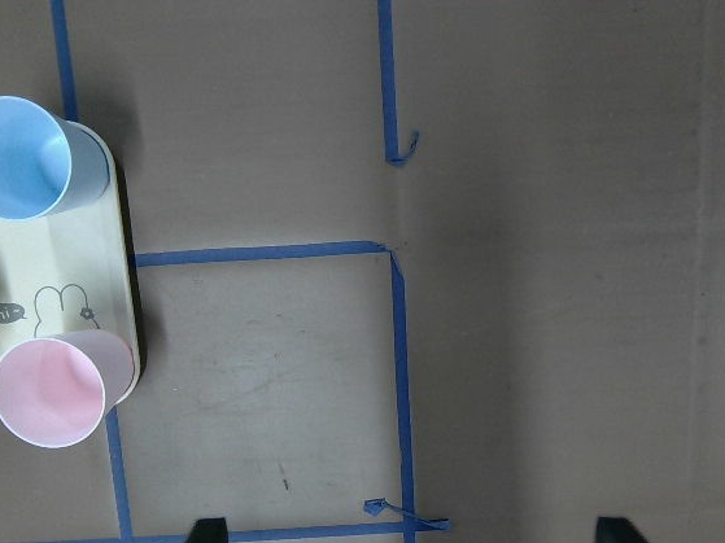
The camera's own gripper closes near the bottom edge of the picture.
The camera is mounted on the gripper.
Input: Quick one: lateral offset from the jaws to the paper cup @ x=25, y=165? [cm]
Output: 27.0 left
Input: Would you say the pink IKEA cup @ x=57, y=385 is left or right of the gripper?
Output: left
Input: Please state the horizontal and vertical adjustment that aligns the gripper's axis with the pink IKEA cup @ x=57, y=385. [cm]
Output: 25.6 left, 3.2 down
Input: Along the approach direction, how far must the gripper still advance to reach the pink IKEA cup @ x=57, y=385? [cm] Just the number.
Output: 30.0
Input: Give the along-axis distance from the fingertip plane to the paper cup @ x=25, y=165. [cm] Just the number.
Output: 29.9
